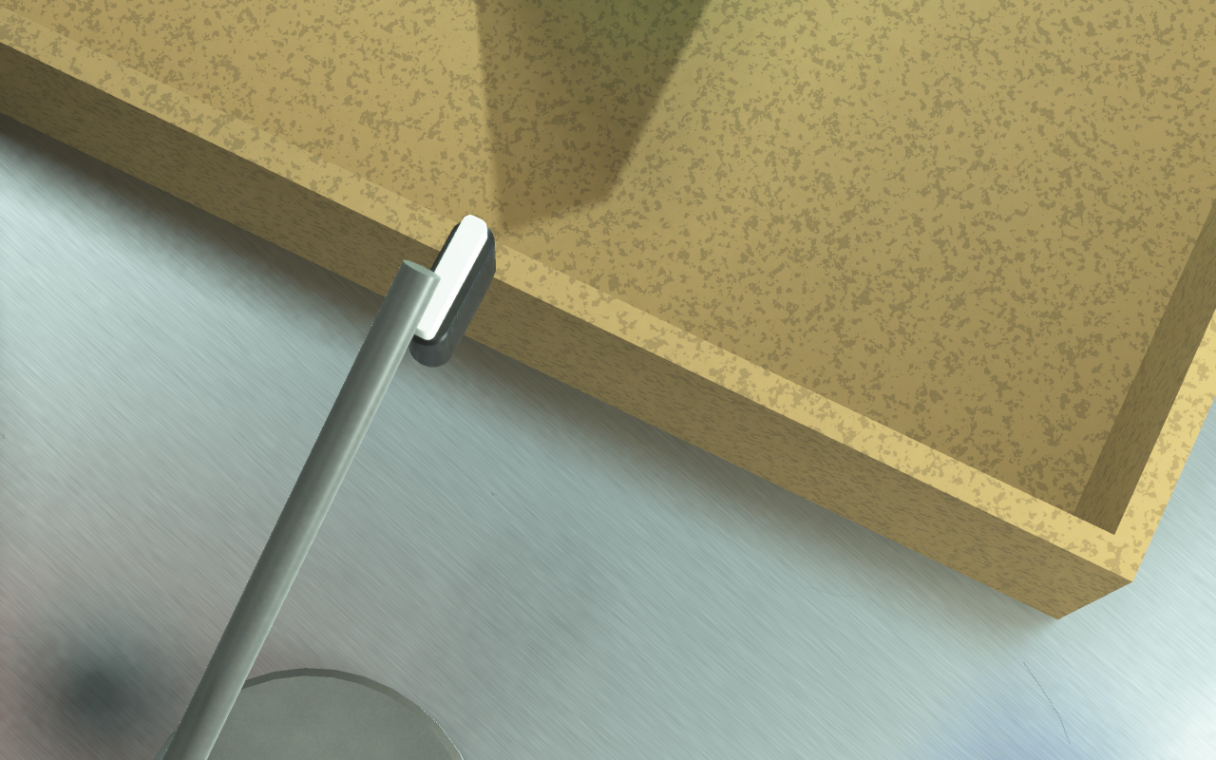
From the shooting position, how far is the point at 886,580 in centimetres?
82.3

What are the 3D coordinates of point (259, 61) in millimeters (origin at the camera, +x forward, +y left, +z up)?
(860, 132, 120)

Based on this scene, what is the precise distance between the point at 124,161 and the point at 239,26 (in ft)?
0.236

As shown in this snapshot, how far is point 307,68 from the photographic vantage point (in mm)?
859

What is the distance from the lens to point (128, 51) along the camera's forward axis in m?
0.860

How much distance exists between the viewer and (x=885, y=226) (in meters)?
0.846

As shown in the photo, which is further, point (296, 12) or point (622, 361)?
point (296, 12)

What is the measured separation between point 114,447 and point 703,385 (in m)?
0.237

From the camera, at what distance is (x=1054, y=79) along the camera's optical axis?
2.815 feet

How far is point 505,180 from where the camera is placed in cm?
85.0

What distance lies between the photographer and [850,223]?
2.778 feet

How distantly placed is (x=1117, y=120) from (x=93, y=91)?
377mm

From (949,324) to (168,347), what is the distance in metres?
0.288

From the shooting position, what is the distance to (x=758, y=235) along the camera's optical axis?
0.846 metres

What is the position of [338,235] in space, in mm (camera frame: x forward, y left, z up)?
(776, 92, 49)

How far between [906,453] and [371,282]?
223 millimetres

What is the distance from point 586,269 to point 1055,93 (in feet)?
0.621

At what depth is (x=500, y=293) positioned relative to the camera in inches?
29.15

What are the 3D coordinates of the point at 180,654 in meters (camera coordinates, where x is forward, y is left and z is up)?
(0.818, 0.154, -0.099)
